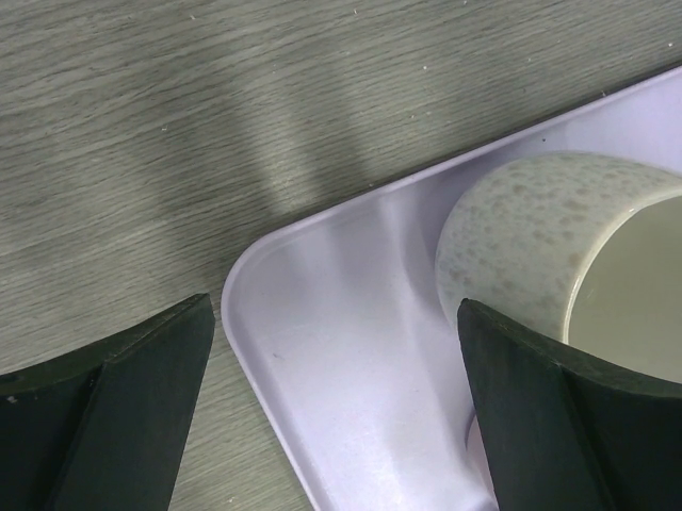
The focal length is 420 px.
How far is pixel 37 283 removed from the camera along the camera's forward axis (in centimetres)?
16.2

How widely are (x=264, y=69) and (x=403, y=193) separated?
0.079 metres

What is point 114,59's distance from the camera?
0.152 metres

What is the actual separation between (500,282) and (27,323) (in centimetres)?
18.1

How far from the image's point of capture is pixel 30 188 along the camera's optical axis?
0.154 meters

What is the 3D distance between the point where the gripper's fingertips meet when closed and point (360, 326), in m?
0.056

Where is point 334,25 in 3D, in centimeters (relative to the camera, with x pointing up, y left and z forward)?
(9.5, 0.3, 16.9)

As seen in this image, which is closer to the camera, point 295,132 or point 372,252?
point 295,132

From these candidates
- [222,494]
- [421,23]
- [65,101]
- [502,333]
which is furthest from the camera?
[222,494]

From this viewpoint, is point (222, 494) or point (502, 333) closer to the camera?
point (502, 333)

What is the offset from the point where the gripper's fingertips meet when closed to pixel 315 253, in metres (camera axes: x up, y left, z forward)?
(0.018, 0.009, 0.038)

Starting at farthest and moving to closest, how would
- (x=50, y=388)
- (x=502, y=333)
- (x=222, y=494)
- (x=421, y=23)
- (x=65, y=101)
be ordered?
1. (x=222, y=494)
2. (x=421, y=23)
3. (x=65, y=101)
4. (x=502, y=333)
5. (x=50, y=388)

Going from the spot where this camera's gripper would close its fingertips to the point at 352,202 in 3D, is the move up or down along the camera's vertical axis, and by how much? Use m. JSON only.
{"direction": "up", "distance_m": 0.041}

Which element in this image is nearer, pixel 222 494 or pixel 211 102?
pixel 211 102

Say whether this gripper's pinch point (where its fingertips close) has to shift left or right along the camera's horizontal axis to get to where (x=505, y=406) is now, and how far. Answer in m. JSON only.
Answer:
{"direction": "right", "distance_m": 0.045}

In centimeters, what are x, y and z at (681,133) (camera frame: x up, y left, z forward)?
(6.7, -18.5, 22.5)

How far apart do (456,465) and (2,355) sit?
0.230 meters

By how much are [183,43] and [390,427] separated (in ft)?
0.664

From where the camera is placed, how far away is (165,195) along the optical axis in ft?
0.549

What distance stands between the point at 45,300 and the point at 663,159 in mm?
309

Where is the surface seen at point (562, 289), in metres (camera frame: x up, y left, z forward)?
(-0.009, -0.064, 0.120)

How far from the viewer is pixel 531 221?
13.4 centimetres

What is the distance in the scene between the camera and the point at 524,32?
0.190m

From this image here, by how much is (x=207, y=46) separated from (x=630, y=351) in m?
0.205

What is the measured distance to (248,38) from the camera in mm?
162

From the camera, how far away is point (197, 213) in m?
0.172

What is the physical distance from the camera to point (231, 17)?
0.520 ft
